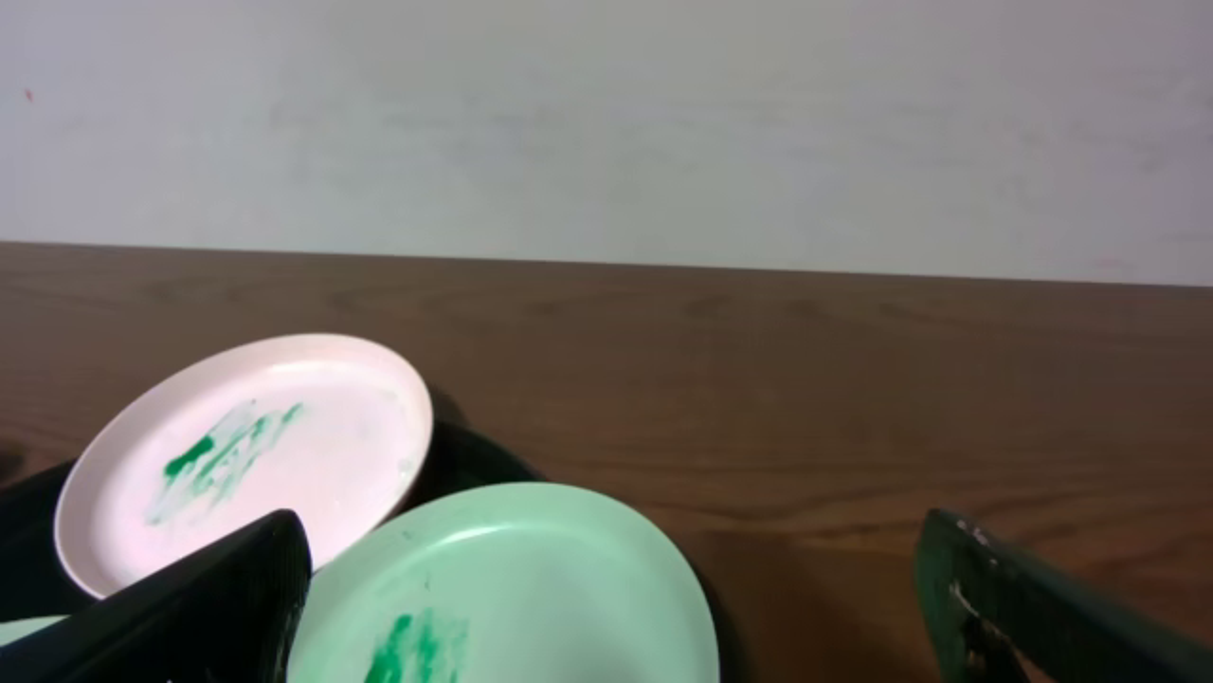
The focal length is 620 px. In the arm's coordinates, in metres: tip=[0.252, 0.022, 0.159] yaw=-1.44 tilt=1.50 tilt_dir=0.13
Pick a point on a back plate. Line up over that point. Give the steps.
Back plate: pixel (247, 456)
Spot straight below the gripper: below the image
Gap right in the image ≈ -0.205 m
Gap up in the image ≈ 0.198 m
Image right, in the arm's axes = (cos(yaw), sin(yaw)) = (cos(-1.44), sin(-1.44)) = (0.130, -0.991)
Image up, in the arm's axes = (-sin(yaw), cos(yaw)) = (0.991, 0.130)
Move = gap right * image right + gap up * image up = -0.205 * (0.130, -0.991) + 0.198 * (0.991, 0.130) = (0.170, 0.229) m
Target = tip + move = (0.252, 0.022) + (0.170, 0.229) = (0.422, 0.251) m
Distance to move = sqrt(0.170^2 + 0.229^2) = 0.285 m
Lined up to begin with (within 0.02 m)? 0.285 >= 0.02, so no
